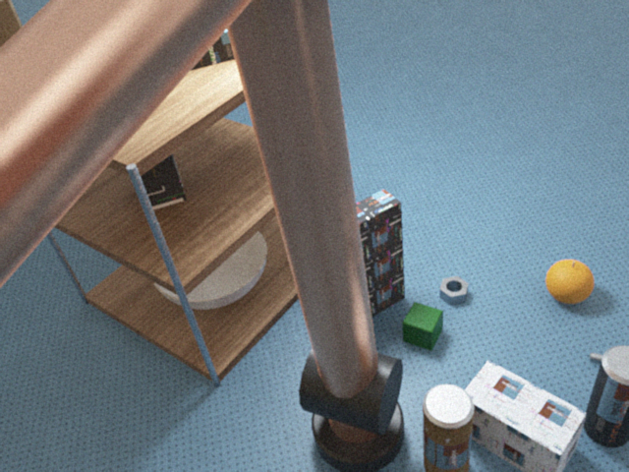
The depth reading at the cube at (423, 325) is 0.833 m.
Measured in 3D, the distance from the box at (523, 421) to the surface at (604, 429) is 0.104 m.
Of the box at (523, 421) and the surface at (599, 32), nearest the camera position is the box at (523, 421).
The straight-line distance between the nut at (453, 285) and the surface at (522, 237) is 0.166 m.
